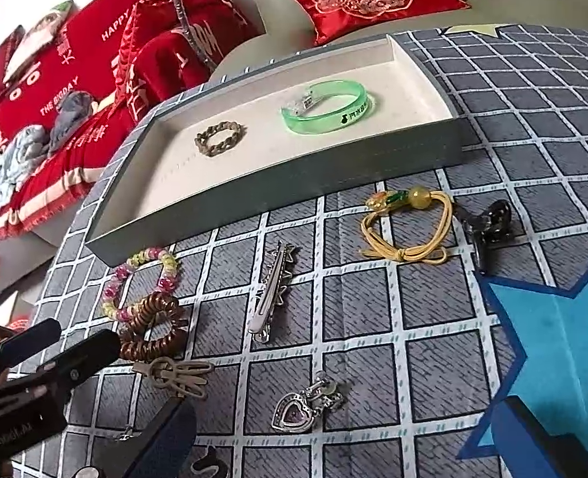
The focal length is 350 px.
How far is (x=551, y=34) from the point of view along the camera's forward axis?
325mm

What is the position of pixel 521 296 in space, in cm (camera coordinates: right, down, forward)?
(10.5, 2.4, 13.7)

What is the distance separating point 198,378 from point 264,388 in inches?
1.61

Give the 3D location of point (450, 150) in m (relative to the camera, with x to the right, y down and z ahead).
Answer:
(0.094, -0.058, 0.199)

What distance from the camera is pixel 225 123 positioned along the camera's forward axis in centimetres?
34.7

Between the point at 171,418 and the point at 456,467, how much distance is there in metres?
0.106

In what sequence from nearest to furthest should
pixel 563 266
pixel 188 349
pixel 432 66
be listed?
1. pixel 563 266
2. pixel 188 349
3. pixel 432 66

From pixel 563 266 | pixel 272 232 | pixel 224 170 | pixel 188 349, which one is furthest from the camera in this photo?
pixel 224 170

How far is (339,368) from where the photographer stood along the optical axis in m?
0.150

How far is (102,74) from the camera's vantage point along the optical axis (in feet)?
4.410

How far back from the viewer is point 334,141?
0.264 meters

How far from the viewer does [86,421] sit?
0.186m

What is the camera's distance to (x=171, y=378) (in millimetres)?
180

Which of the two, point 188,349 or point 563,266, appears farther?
point 188,349

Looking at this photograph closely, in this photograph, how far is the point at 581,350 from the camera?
0.110 m

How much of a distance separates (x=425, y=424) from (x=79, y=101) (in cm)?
174.0

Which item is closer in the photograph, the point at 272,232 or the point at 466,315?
the point at 466,315

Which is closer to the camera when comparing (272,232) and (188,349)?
(188,349)

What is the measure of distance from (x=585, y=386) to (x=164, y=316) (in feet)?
0.777

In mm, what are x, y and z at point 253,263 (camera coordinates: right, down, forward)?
(-25, 14, 214)

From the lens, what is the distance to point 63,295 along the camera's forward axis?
301 millimetres

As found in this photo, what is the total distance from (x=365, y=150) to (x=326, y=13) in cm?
82.0
